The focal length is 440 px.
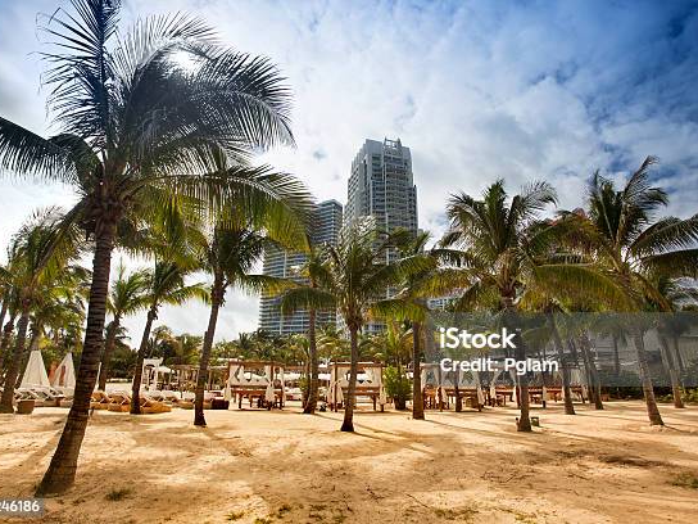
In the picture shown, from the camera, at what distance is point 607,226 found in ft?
48.8

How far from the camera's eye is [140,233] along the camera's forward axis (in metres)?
12.1

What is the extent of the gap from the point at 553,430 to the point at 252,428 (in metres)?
9.16

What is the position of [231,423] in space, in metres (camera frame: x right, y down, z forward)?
(-3.88, 5.33, 14.63)

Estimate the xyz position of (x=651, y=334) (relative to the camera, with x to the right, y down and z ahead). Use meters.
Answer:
(23.15, 5.55, 33.41)

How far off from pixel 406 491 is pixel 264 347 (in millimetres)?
58078

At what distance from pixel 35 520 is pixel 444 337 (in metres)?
22.4

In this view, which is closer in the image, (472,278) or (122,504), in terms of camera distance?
(122,504)

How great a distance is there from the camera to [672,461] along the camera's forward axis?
8.25 meters

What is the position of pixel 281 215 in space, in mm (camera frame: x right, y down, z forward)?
(-1112, -775, 7299)

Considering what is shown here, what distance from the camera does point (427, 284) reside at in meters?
14.1

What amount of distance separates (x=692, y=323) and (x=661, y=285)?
272 inches

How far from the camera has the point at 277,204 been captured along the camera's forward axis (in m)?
7.30

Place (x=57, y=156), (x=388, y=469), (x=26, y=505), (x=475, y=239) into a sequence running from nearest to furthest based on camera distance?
(x=26, y=505)
(x=57, y=156)
(x=388, y=469)
(x=475, y=239)

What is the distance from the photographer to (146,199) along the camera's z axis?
289 inches

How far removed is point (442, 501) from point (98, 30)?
27.3ft

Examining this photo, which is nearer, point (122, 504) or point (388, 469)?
point (122, 504)

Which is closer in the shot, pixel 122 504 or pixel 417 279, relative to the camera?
pixel 122 504

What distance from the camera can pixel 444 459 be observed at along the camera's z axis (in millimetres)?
8642

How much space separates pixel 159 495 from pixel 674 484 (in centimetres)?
736

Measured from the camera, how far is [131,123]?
652 cm

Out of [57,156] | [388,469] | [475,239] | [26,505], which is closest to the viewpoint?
[26,505]

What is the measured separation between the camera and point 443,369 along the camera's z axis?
25685 millimetres
